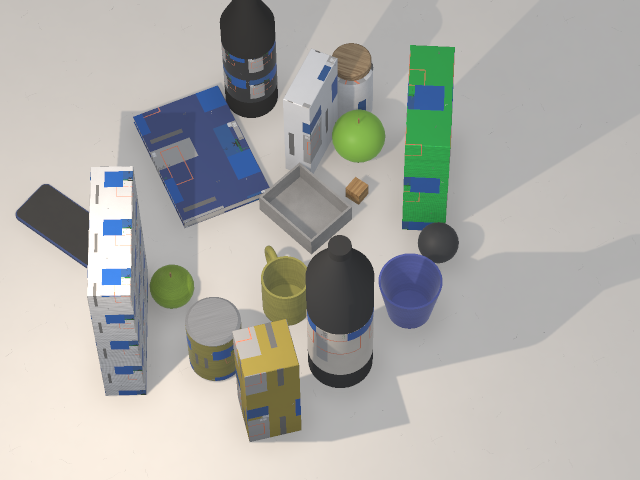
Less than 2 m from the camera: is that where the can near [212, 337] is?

no

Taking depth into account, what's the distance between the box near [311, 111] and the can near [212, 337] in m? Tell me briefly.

The can near [212, 337] lies at a distance from the box near [311, 111] of about 0.35 m.

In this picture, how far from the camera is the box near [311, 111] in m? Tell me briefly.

The range from the camera to the box near [311, 111] is 3.38 m.

